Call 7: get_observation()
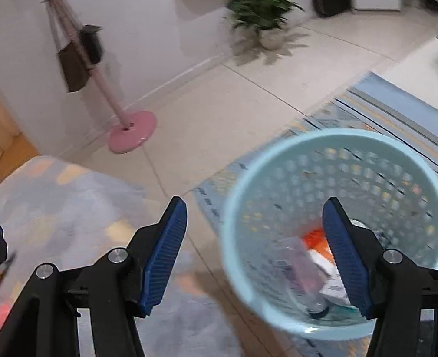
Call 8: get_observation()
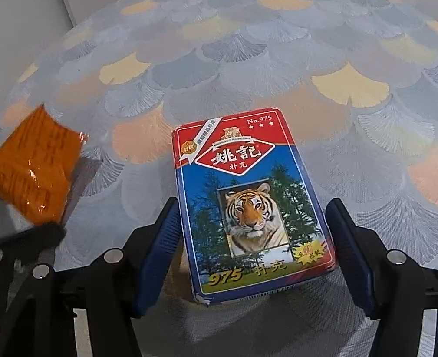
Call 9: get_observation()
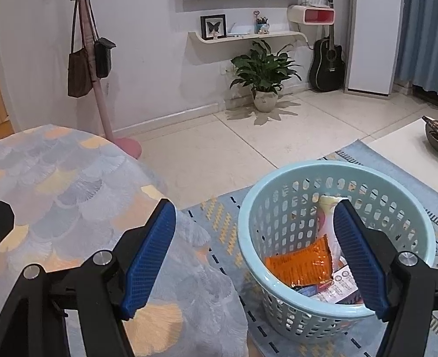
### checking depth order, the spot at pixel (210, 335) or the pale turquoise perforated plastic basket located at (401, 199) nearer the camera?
the spot at pixel (210, 335)

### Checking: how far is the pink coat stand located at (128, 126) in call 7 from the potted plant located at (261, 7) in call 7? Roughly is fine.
1.2 m

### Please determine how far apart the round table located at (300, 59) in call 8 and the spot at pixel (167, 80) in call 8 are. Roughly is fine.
0.1 m

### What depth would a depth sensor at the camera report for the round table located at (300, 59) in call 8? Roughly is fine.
0.2 m

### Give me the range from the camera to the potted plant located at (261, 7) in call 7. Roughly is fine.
1.5 m

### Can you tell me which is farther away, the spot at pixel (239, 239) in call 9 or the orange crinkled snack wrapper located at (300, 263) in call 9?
the orange crinkled snack wrapper located at (300, 263) in call 9

